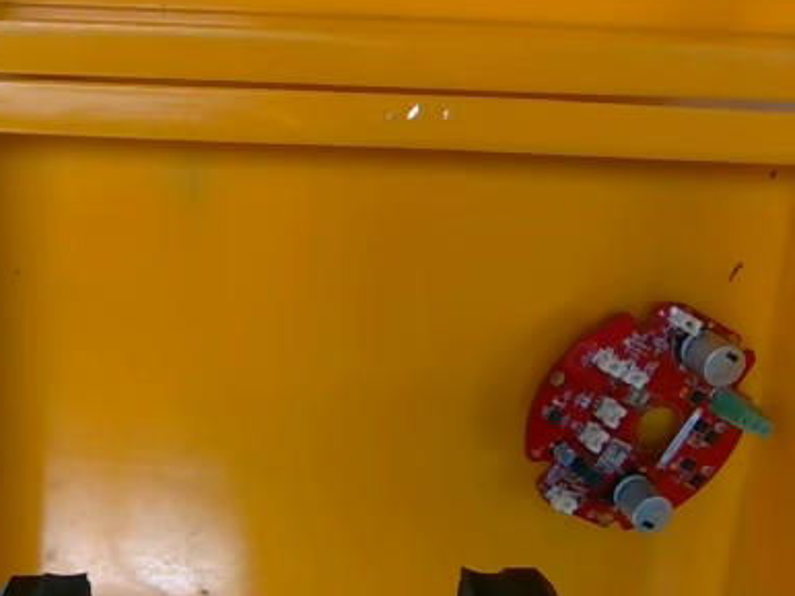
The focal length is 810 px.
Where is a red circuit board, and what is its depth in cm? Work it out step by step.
Position in the image: (598, 415)
Endpoints: (586, 518), (690, 310)
Span in the image = √((690 − 586)² + (518 − 310)²) = 233 px
Physical span ≈ 9.1 cm
Distance = focal length × physical span ÷ span in the image = 810 × 9.1 ÷ 233 = 31.6 cm
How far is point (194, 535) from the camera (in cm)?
32.6
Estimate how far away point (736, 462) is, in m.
0.319
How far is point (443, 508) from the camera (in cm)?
32.3
